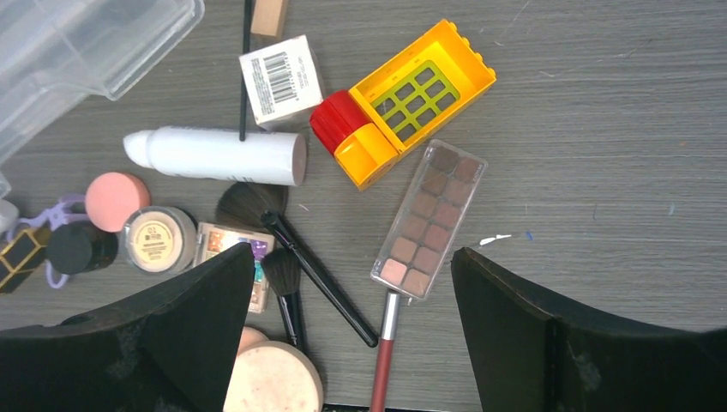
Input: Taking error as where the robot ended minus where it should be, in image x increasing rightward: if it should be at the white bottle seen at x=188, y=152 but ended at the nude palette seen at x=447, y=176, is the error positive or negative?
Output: Positive.
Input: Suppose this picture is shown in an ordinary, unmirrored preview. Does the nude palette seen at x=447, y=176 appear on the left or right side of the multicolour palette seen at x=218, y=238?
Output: Right.
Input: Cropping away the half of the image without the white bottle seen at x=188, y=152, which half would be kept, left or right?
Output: Left.
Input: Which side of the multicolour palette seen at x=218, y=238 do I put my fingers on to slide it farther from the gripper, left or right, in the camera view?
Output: Right.
